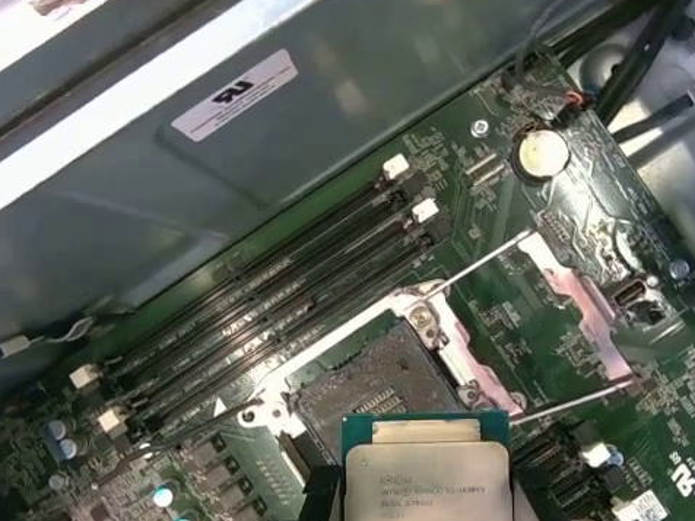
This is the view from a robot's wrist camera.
The camera is separated from the cpu at pixel 428,515 by 14.7 cm.
Pixel 656,95 has a depth from the camera of 24.9 cm.
Looking through the camera, pixel 51,387 is about 25.1 cm away.
From where the picture was taken, pixel 161,95 is about 9.7 cm away.
The distance between the camera and pixel 444,54 comes out to 19.1 cm.
The distance between the camera and pixel 102,358 comes out to 24.7 cm.
The estimated depth of pixel 657,307 from the camera is 22.3 cm.
Along the camera's viewing axis, pixel 262,418 is 24.0 cm out.
